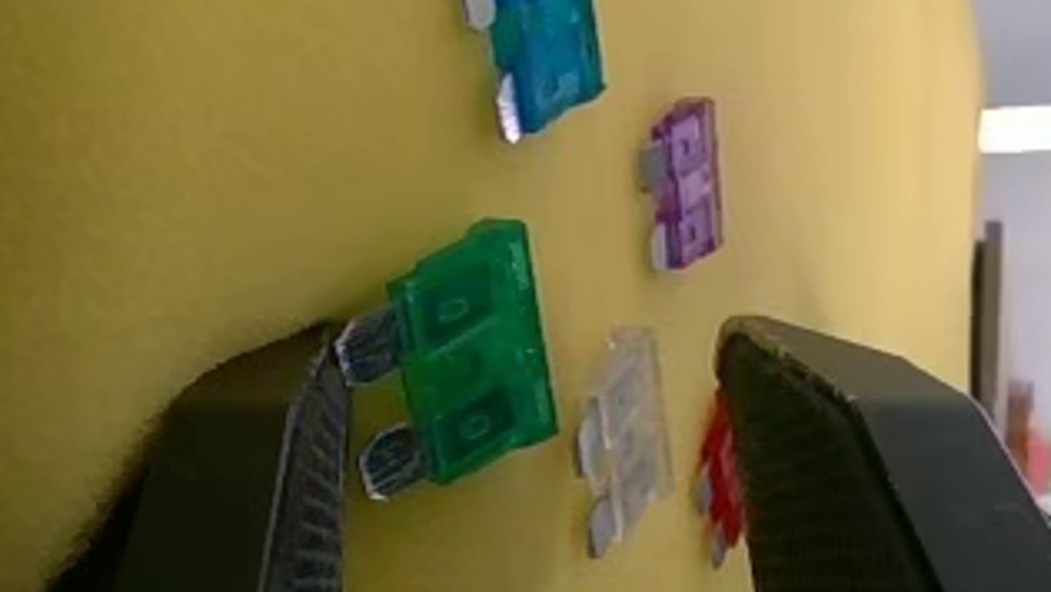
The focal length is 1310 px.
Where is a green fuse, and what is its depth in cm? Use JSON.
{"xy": [457, 327], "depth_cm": 9.8}
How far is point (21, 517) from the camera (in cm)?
6.5
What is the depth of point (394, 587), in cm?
9.7
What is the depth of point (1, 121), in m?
0.06
